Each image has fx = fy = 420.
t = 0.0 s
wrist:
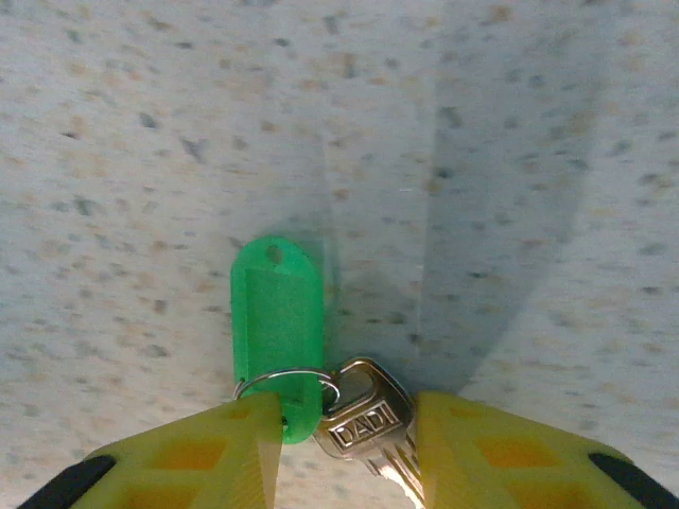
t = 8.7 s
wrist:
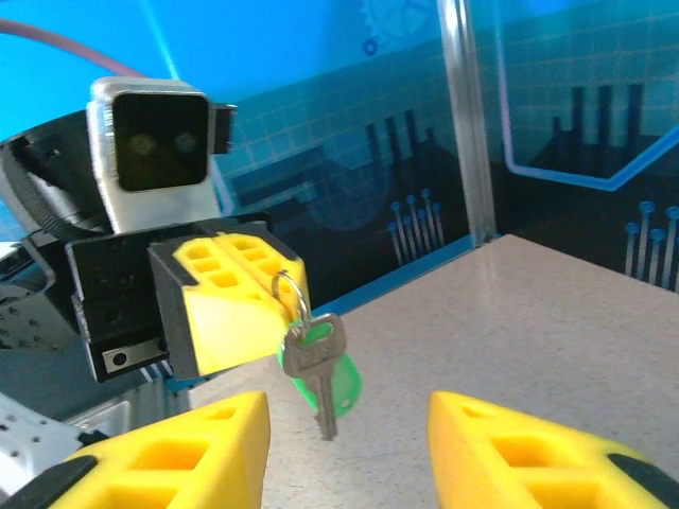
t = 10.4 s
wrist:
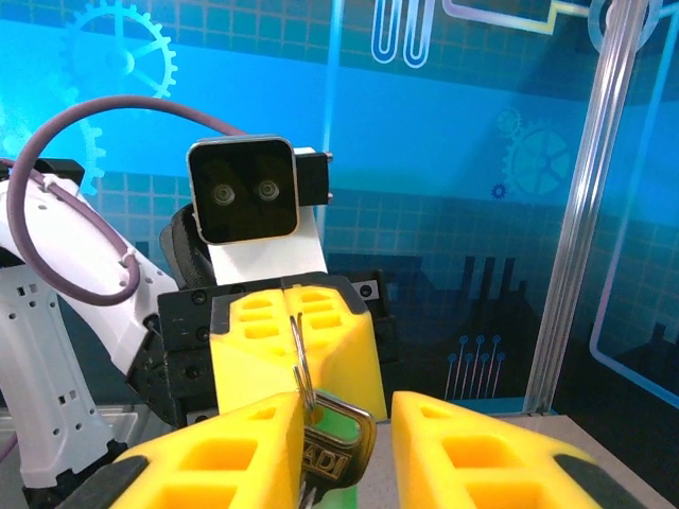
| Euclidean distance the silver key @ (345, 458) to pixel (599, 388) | 83.8 cm |
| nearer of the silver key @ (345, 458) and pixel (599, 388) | the silver key @ (345, 458) |
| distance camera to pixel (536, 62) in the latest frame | 71.6 cm |
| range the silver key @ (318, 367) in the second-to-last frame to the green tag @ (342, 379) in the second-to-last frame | 1.1 cm |
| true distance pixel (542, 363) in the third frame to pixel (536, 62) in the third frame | 58.7 cm |
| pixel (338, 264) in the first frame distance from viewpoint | 8.9 cm |
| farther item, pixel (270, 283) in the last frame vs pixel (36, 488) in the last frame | pixel (36, 488) in the last frame |
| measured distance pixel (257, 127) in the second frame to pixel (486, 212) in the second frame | 52.4 cm |
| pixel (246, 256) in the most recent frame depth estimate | 18.6 cm |
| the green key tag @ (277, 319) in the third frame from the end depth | 8.8 cm |
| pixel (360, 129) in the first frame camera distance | 8.3 cm |
